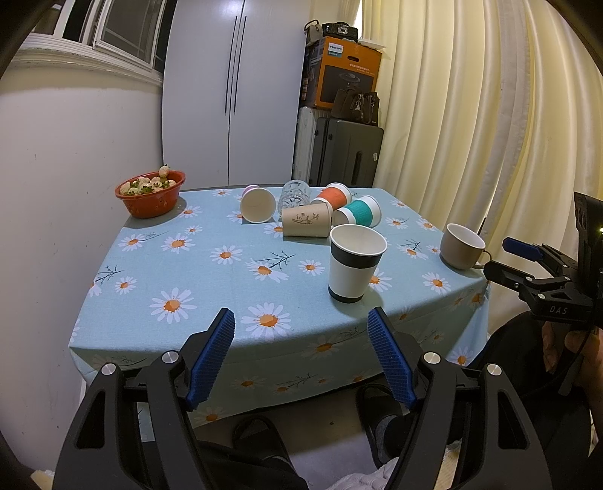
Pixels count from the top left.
[request] If the two objects switched spots, which would shift right in the camera's view, the beige mug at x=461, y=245 or the brown paper cup at x=311, y=220?
[reply] the brown paper cup
[request] Which side of the image centre is crowded by the beige mug, right or left?
[reply] right
